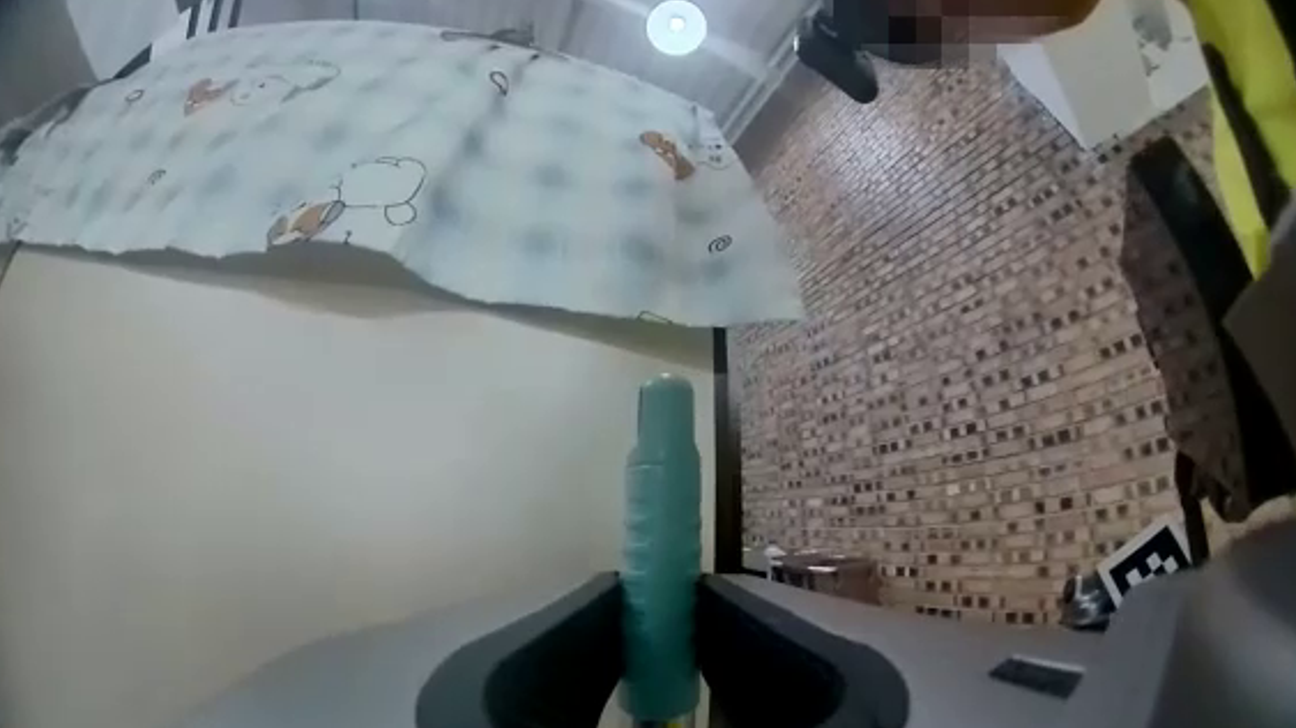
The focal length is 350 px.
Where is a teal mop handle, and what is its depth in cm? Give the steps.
Pixel: (659, 526)
Opposite edges: (624, 548), (700, 548)
Size in pixels = 700 - 624 = 76 px
Physical size ~ 2.2 cm
Depth = focal length * physical size / size in pixels = 350 * 2.2 / 76 = 10.1 cm
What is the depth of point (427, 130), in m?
0.201
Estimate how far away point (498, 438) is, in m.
0.194
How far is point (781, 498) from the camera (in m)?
2.239
